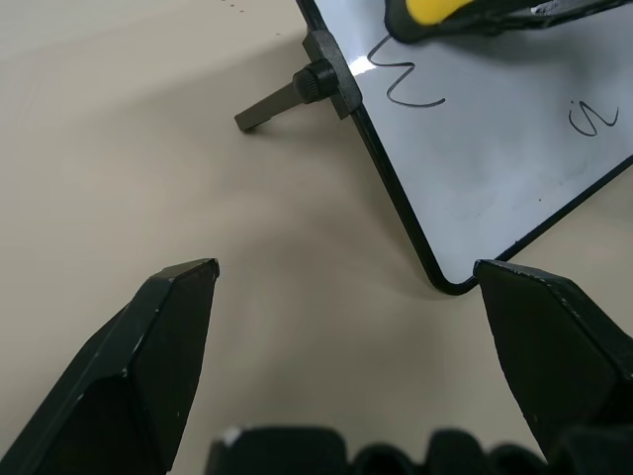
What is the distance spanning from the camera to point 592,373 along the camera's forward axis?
2.48 inches

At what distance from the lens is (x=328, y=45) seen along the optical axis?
129 mm

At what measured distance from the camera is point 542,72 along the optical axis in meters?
0.172

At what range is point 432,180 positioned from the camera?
0.149 meters

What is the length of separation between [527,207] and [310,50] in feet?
0.374

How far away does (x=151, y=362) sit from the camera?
64mm

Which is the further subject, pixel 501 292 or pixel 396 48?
pixel 396 48

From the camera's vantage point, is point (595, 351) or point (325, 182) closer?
point (595, 351)

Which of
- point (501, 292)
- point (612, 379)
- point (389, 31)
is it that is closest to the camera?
point (612, 379)

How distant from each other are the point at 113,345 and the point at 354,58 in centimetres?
11.9

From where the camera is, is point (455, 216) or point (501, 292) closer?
point (501, 292)

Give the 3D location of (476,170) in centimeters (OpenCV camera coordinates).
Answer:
(6.5, -2.8, 15.8)

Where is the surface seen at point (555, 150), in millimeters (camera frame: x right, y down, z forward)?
(110, -41, 178)

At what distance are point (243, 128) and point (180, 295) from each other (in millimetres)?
116

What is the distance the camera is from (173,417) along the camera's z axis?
7.2 cm

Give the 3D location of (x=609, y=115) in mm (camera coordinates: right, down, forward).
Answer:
(147, -63, 192)

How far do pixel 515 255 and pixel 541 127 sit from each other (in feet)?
0.194

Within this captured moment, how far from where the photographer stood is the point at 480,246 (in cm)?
15.9

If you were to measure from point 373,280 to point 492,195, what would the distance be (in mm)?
61

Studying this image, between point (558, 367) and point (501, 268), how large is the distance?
0.091ft

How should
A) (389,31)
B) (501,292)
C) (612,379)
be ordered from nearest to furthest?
1. (612,379)
2. (501,292)
3. (389,31)

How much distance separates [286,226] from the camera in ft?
0.540

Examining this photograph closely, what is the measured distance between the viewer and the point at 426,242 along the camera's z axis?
14.7 centimetres
